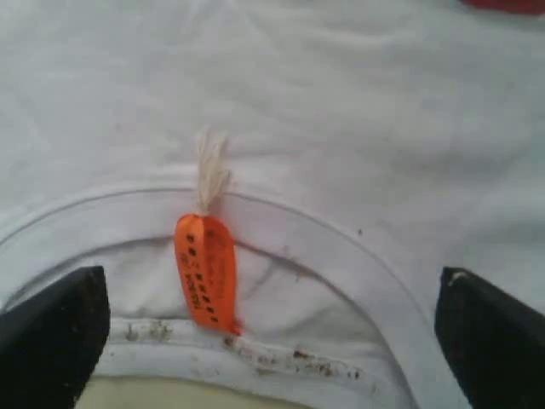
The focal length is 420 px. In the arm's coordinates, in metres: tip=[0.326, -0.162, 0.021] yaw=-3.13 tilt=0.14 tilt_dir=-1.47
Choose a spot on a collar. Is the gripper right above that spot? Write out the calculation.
Collar: pixel (281, 231)
Spot straight below the gripper: (276, 252)
Gap right in the picture ≈ 0.001 m
Gap up in the picture ≈ 0.008 m
Picture right, in the arm's axes = (cos(yaw), sin(yaw)) = (cos(-3.13), sin(-3.13)) = (-1.000, -0.012)
Picture up, in the arm's axes = (-sin(yaw), cos(yaw)) = (0.012, -1.000)
Move = gap right × picture right + gap up × picture up = 0.001 × (-1.000, -0.012) + 0.008 × (0.012, -1.000) = (-0.001, -0.008) m
New position = tip + move = (0.326, -0.162) + (-0.001, -0.008) = (0.325, -0.170) m
Distance to move = √((-0.001)² + (-0.008)²) = 0.008 m
Lined up (within 0.02 m)? 0.008 < 0.02, so yes
